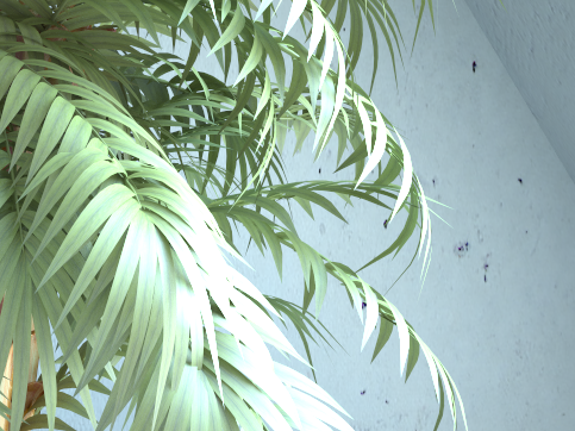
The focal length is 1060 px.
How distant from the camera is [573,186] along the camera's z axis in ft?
7.39

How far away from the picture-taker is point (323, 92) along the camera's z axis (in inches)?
30.5

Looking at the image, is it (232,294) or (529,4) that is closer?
(232,294)

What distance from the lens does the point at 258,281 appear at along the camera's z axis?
205 cm

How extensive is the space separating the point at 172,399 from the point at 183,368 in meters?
0.02

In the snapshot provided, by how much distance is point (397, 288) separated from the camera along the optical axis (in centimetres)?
214

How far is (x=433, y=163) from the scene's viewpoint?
2149mm

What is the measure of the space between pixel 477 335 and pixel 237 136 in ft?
4.24

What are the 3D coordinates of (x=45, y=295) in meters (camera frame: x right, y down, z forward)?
(-0.14, 0.05, 0.60)

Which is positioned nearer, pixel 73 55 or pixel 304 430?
pixel 304 430

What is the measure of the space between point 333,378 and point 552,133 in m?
0.67

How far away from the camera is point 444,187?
2160 mm

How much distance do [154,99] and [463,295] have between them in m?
1.26

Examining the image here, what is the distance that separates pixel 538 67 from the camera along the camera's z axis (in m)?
2.07

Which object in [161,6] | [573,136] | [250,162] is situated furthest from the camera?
[573,136]

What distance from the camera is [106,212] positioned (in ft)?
1.82

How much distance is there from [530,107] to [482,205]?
0.23 metres

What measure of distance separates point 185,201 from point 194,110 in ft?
1.57

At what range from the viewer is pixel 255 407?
59 cm

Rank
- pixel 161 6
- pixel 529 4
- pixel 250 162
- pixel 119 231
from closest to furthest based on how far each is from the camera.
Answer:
pixel 119 231
pixel 161 6
pixel 250 162
pixel 529 4

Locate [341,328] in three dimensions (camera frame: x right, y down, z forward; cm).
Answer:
(10, 22, 211)

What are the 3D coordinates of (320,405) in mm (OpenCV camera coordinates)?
(21, 123, 703)

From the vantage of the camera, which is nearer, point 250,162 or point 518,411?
point 250,162
